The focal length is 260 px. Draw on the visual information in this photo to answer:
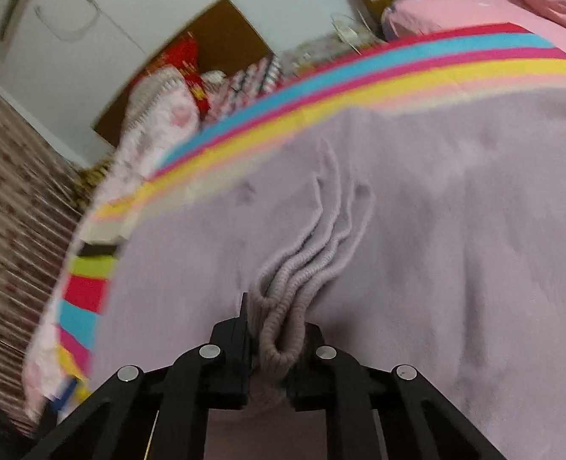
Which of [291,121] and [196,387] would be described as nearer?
[196,387]

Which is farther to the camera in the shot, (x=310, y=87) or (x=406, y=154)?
(x=310, y=87)

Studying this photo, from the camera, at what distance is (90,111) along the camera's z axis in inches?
57.91

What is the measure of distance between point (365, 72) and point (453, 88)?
5.72 inches

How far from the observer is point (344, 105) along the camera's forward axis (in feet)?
0.968

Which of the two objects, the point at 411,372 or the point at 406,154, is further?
the point at 406,154

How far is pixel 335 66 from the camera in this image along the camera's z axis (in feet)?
1.240

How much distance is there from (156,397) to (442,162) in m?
0.212

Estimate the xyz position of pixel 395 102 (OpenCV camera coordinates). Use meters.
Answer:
(0.128, -0.143, 0.249)

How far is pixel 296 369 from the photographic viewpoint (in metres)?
0.071

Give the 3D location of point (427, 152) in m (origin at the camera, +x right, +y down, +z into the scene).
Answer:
(0.113, -0.060, 0.173)

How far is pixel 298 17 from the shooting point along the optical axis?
1.065m

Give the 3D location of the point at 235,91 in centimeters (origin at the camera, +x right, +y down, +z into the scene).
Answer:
(-22.1, -68.4, 114.7)

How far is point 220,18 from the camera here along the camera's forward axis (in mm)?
1044

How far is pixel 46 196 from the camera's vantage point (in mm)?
1439

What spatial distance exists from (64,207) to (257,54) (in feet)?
6.148

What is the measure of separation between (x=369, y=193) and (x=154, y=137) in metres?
1.193

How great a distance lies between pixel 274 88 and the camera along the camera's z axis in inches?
39.49

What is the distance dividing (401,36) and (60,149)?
263.1 centimetres

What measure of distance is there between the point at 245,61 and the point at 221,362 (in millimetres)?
1582

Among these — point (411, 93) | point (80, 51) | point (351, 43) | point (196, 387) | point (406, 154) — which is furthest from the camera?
point (80, 51)

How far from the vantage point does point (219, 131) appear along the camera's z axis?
1.489ft

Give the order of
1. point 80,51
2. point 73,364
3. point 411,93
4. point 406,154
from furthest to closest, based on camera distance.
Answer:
point 80,51 → point 73,364 → point 411,93 → point 406,154
